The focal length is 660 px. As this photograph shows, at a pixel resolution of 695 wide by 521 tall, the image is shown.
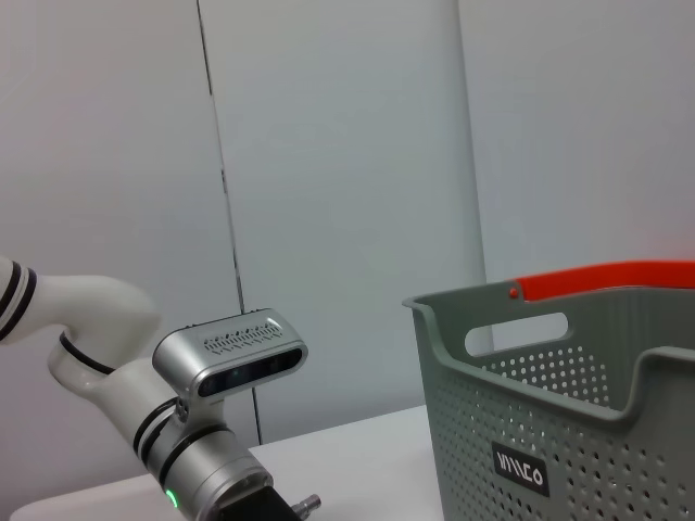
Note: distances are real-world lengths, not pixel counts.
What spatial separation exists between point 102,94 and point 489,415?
0.62 metres

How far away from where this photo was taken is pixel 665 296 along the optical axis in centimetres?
60.3

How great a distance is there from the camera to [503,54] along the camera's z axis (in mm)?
838

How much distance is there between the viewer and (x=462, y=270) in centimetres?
96.3

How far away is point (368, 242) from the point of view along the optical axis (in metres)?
0.92

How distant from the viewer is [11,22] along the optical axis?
0.77 m

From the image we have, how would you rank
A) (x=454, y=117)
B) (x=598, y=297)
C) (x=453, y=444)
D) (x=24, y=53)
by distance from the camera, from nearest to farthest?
1. (x=453, y=444)
2. (x=598, y=297)
3. (x=24, y=53)
4. (x=454, y=117)

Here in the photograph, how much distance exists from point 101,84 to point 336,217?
0.34 metres

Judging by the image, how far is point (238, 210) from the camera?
0.86 metres

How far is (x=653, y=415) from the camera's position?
302 millimetres

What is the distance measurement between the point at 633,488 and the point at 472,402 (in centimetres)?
14.2

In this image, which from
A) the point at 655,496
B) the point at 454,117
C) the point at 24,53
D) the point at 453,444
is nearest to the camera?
the point at 655,496

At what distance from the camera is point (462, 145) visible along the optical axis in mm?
942

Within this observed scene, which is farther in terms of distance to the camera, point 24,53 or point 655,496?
point 24,53

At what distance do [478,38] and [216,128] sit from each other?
36.5cm

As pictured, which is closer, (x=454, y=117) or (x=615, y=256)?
(x=615, y=256)

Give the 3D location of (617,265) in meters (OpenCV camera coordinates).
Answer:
(0.253, 0.003, 0.637)

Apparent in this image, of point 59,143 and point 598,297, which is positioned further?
point 59,143

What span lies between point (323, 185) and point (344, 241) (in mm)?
83

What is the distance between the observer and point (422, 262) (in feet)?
3.10

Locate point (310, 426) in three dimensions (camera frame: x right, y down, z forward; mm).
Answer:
(-61, 229, 922)

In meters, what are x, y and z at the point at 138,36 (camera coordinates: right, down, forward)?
(-0.262, -0.276, 0.808)

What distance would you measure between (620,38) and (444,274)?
401 mm
